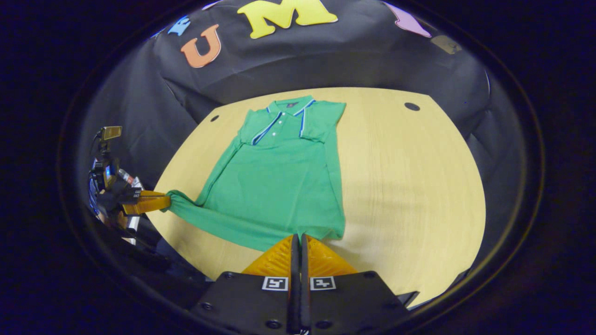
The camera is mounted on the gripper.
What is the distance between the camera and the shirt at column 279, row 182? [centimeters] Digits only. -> 29.5
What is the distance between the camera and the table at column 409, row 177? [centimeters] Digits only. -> 22.1
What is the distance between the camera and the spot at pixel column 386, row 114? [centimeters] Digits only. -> 34.3
